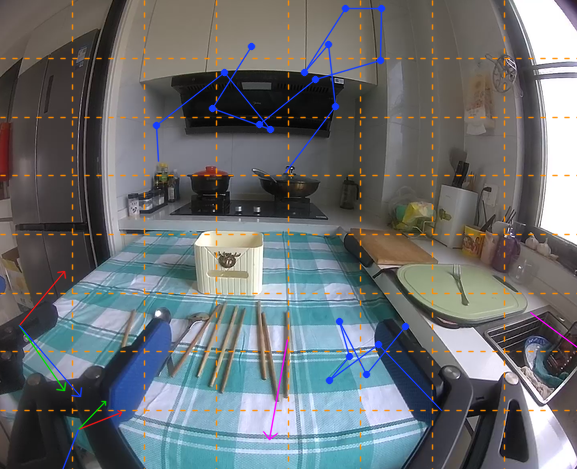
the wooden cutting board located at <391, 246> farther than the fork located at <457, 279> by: 22.5 cm
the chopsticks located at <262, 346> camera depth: 41.0 cm
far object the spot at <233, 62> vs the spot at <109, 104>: the spot at <233, 62>
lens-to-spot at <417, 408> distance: 6.3 cm
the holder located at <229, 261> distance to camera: 54.7 cm
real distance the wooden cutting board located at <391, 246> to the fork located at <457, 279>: 26.6 cm
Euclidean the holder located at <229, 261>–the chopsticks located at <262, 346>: 21.5 cm
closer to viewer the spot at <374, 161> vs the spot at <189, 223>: the spot at <189, 223>
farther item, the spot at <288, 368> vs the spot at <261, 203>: the spot at <261, 203>
